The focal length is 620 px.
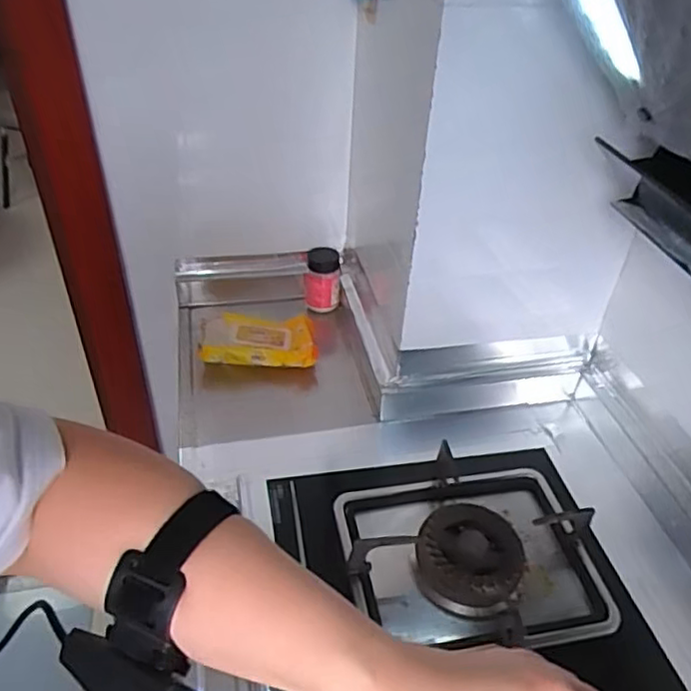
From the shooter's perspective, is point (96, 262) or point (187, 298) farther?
point (96, 262)

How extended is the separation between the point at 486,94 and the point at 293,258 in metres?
0.501

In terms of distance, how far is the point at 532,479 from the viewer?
0.804 meters

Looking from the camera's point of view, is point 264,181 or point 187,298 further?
point 264,181

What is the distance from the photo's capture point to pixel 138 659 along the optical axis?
30.5 centimetres

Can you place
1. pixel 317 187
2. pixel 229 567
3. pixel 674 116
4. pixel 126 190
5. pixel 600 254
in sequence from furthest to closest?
pixel 126 190 > pixel 317 187 > pixel 600 254 > pixel 674 116 > pixel 229 567

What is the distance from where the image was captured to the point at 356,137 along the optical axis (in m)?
1.190

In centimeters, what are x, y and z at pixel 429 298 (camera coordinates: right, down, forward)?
(12.6, -7.1, 91.9)

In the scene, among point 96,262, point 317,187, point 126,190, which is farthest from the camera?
point 126,190

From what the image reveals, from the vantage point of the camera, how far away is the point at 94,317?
1.309 meters

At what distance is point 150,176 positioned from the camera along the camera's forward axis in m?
1.529

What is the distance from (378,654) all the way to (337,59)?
0.987 metres

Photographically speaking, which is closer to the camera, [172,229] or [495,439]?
[495,439]

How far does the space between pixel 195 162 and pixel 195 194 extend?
0.318 ft

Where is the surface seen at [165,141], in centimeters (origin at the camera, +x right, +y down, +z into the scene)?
(-42.1, -47.7, 143.9)

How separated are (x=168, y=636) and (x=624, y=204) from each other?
0.634 m

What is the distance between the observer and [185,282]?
1079mm

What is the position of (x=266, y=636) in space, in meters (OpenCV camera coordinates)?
(-0.035, 0.130, 0.275)

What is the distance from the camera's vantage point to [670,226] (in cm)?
67.1

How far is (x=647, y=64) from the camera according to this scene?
1.688ft

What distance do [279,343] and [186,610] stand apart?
703 millimetres

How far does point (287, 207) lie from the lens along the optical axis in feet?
4.908

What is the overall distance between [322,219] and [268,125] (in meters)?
0.280
